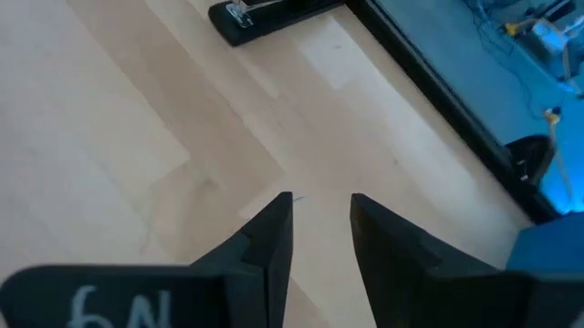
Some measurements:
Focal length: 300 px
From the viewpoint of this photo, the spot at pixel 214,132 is 21.2 cm away.
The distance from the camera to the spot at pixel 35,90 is 17.7 cm.
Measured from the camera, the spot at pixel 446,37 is 204.7 cm away.
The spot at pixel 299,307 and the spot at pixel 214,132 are 13.1 cm apart.
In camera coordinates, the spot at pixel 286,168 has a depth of 22.4 cm.
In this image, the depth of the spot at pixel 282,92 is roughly 24.9 cm.
